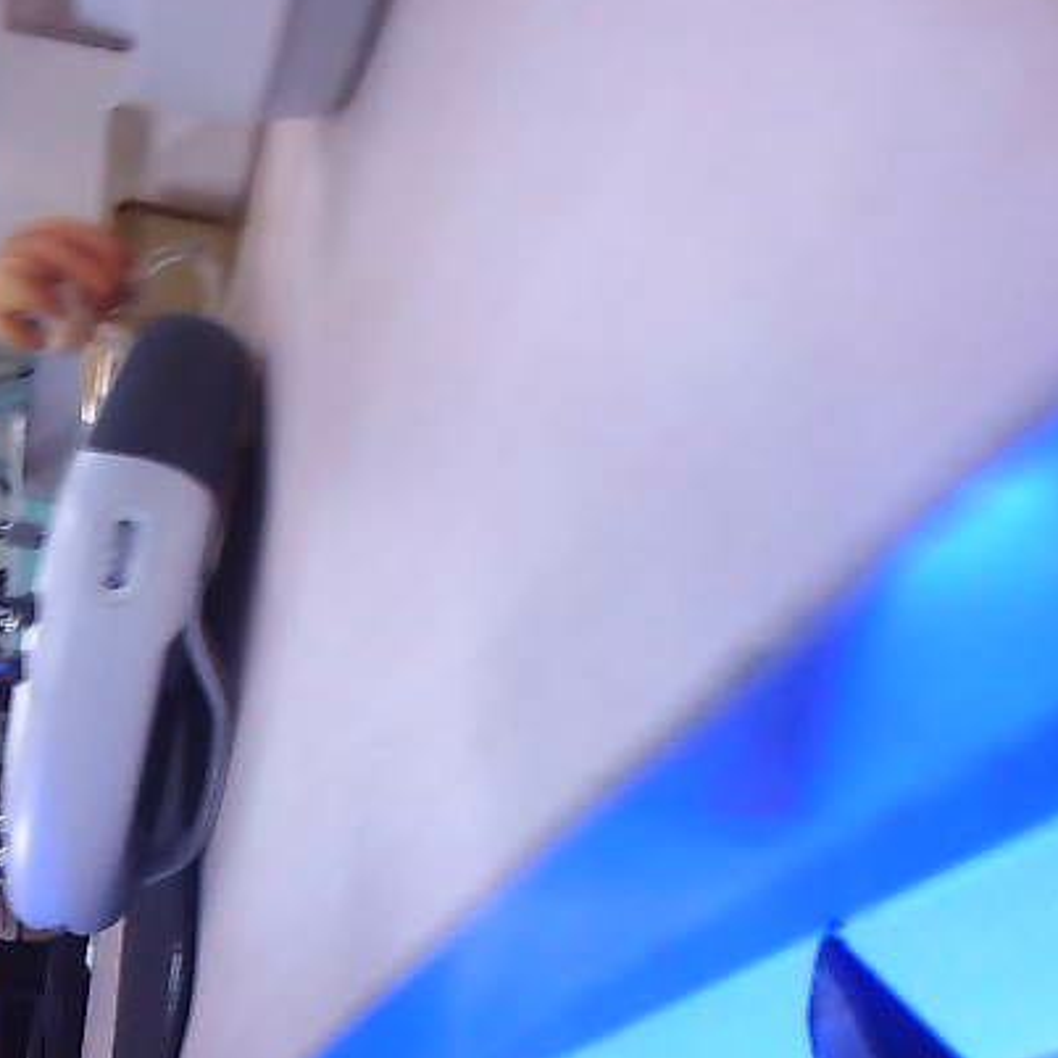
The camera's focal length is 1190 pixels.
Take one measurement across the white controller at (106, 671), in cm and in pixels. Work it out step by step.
Actual size ~ 19.3 cm
Edges: (57, 927), (175, 320)
Apparent size = sqrt((175 - 57)**2 + (927 - 320)**2) = 618 px
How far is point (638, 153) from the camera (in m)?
0.107
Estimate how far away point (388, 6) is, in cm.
25.4
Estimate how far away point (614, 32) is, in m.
0.118
